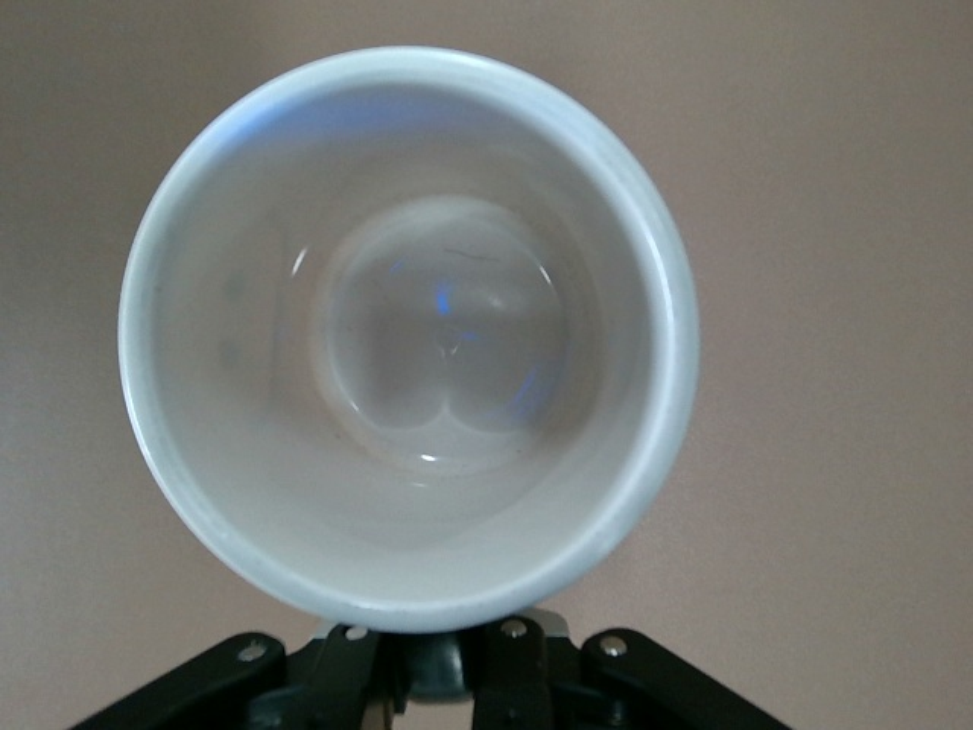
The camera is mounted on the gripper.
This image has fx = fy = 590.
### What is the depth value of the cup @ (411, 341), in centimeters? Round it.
18

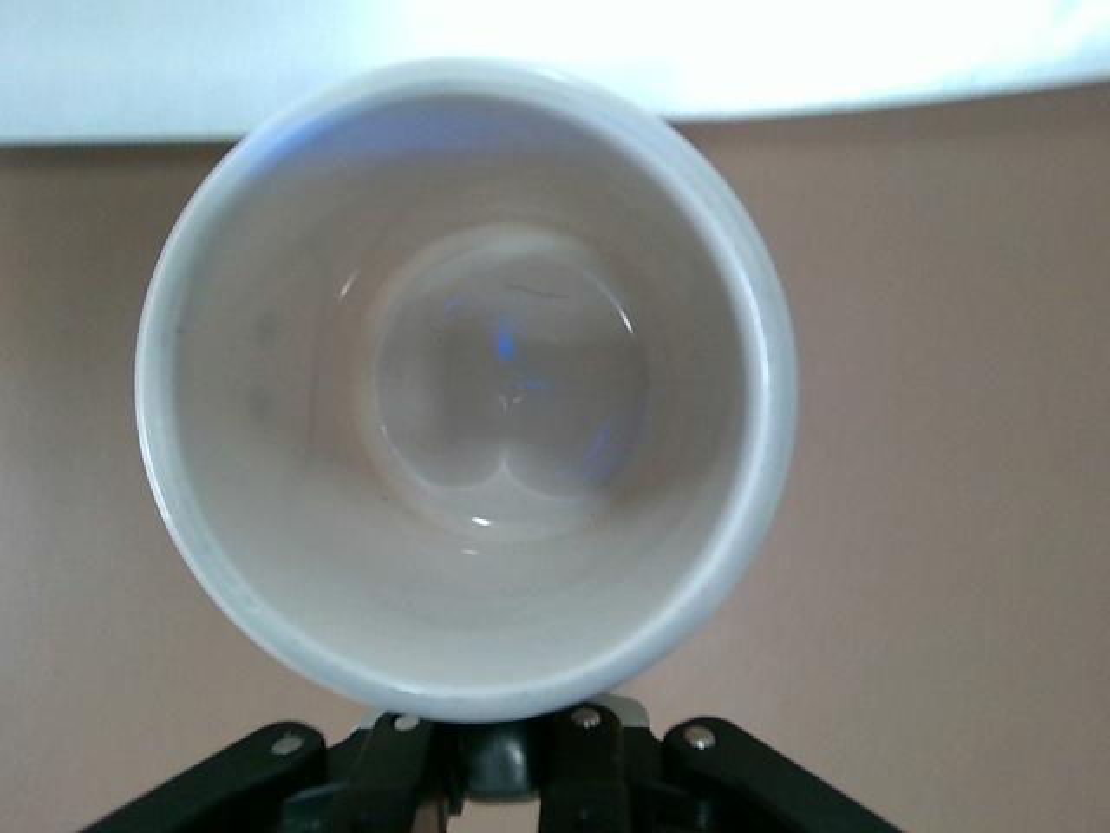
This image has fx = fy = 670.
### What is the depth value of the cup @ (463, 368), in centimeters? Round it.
18

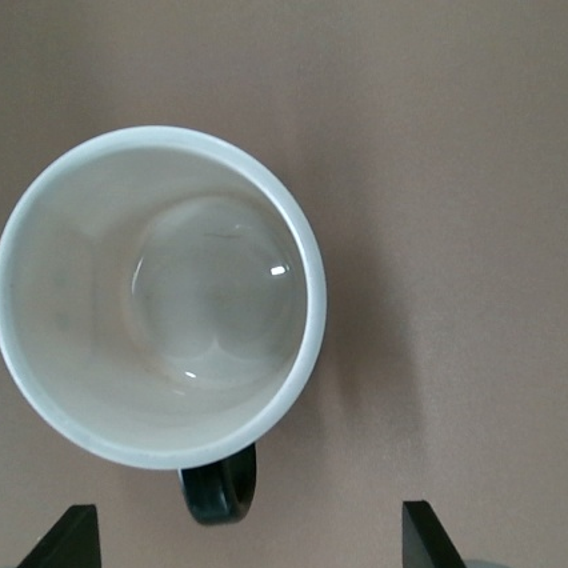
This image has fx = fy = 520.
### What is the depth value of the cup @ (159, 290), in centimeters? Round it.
23

